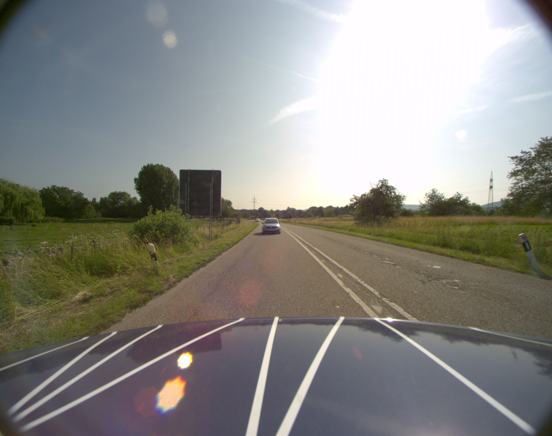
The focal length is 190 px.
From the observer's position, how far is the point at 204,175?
14.3 m

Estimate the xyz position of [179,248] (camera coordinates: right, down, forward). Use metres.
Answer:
(-4.81, 1.40, 9.58)

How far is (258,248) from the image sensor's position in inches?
433

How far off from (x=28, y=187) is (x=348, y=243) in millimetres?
92457

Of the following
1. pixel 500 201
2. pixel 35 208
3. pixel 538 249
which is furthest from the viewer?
pixel 500 201

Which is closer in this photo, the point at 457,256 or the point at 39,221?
the point at 457,256

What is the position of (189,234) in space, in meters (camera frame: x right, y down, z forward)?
(-4.69, 0.75, 10.43)

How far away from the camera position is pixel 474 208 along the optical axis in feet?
194

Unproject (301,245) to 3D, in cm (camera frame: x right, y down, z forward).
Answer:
(145, 146, 1133)

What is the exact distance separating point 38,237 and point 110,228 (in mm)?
23106

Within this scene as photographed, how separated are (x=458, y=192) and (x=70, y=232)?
330 feet

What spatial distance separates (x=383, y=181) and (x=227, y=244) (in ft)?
99.7

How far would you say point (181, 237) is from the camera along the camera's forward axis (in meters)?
10.00

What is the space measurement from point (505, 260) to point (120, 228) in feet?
236

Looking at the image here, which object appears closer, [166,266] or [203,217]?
[166,266]

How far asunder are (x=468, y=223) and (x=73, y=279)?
3109cm

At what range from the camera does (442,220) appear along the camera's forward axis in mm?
23209

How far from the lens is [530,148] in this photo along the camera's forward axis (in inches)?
1374

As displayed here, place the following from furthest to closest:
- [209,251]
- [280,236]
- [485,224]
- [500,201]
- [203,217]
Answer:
[500,201] → [485,224] → [280,236] → [203,217] → [209,251]

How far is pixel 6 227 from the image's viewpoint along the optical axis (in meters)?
48.3

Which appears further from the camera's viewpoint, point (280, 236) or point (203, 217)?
point (280, 236)

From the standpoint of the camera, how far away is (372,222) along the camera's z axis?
1132 inches

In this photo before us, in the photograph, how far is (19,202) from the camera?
53841 millimetres
